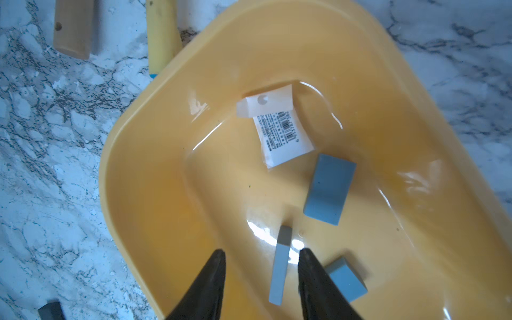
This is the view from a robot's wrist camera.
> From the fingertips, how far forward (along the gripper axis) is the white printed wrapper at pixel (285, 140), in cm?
5.8 centimeters
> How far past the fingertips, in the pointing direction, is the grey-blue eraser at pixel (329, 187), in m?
0.041 meters
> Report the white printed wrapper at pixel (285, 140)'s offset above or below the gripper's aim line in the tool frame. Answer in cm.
up 4.1 centimeters
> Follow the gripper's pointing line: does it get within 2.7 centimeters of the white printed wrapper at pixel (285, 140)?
no
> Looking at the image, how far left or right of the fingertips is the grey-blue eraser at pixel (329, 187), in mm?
right 49 millimeters
